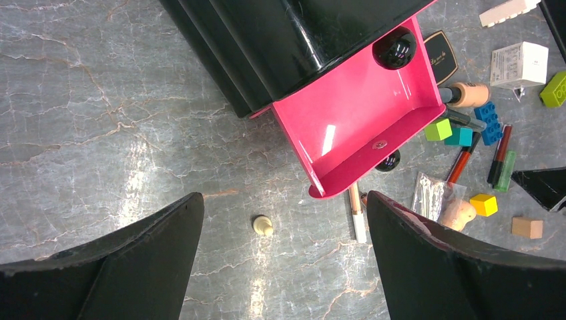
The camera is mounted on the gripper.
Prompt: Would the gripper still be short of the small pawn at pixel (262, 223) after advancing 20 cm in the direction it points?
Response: No

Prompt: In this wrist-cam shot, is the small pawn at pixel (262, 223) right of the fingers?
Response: No

